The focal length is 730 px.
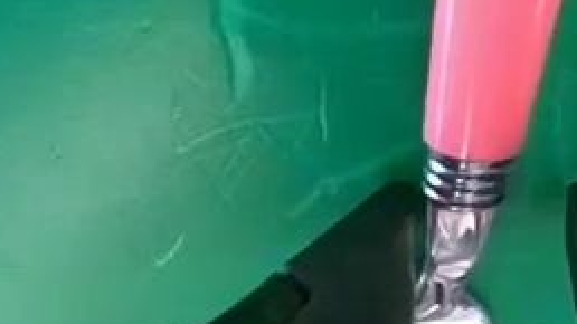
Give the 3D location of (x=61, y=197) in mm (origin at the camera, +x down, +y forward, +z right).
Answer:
(5, 118, -33)

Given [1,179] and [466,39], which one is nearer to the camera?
[466,39]

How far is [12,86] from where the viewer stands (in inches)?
4.20

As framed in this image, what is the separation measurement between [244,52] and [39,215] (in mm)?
43

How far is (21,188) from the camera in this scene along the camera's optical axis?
117 mm

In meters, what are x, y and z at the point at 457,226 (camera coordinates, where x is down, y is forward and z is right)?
(0.010, 0.109, 0.026)

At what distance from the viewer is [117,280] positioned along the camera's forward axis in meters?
0.127

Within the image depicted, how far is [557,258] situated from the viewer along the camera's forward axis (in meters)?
0.119

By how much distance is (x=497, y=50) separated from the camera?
0.292ft

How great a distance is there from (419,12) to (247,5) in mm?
23

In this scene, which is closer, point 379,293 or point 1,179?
point 379,293

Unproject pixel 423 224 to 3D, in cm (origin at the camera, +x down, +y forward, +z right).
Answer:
(1.0, 11.2, 2.1)

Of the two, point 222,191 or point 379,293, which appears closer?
point 379,293

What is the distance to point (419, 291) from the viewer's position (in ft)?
0.391

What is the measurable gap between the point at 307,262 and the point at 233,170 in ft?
0.123

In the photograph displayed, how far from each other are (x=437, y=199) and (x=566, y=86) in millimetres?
25

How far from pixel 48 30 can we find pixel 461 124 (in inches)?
2.22

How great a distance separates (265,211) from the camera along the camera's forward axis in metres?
0.117

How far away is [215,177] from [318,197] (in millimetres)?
16

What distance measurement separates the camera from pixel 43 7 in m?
0.099

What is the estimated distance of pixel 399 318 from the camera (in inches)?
3.46
